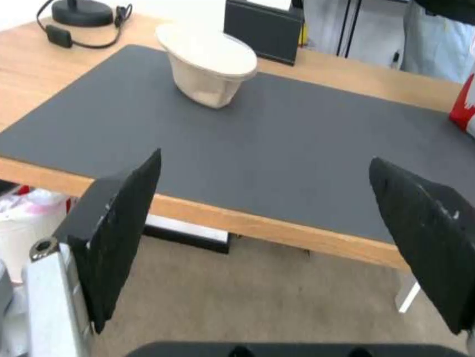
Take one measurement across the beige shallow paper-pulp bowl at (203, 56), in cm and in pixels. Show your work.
True span: about 13.9 cm
Edge pixels: (187, 96), (214, 30)
Apparent span = sqrt((214 - 187)^2 + (96 - 30)^2) = 71 px
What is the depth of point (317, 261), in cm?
131.6
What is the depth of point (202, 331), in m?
1.00
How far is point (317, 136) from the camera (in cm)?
45.9
